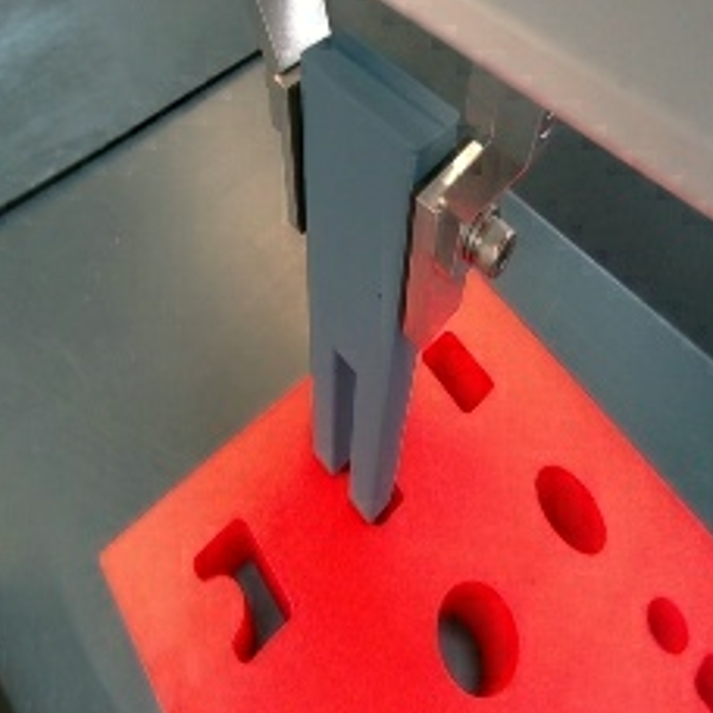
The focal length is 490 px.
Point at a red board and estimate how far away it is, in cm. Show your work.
Location: (598, 611)
Edges: (142, 517), (692, 517)
Size in pixels = 692 − 142 = 550 px
Physical size ≈ 26.3 cm
Depth = focal length × physical size ÷ size in pixels = 490 × 26.3 ÷ 550 = 23.4 cm
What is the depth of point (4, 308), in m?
0.319
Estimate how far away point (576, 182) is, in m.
0.368
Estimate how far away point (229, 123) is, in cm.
41.4
